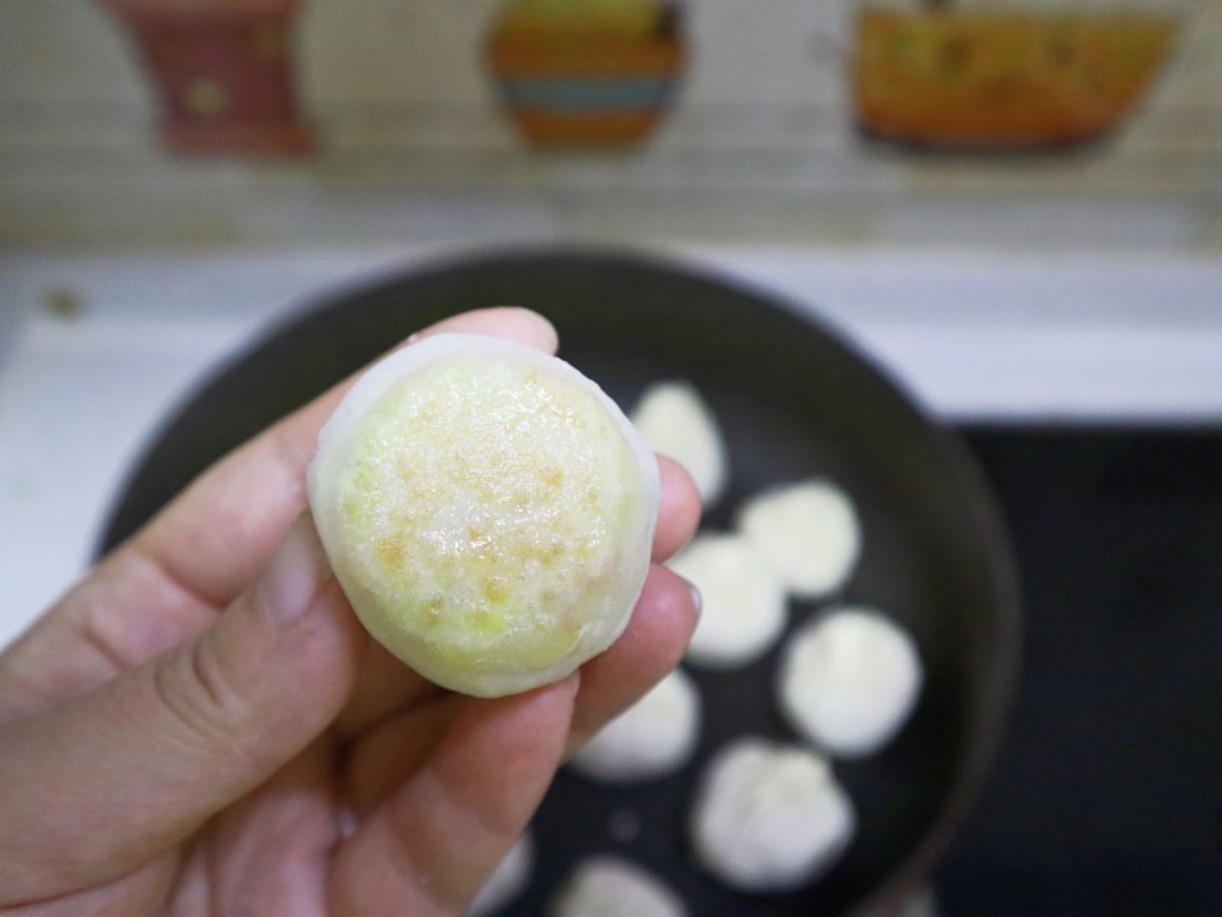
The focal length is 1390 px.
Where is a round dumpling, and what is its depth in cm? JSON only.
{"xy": [486, 512], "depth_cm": 18.6}
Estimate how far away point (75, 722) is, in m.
0.19
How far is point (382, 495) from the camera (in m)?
0.19
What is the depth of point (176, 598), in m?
0.25
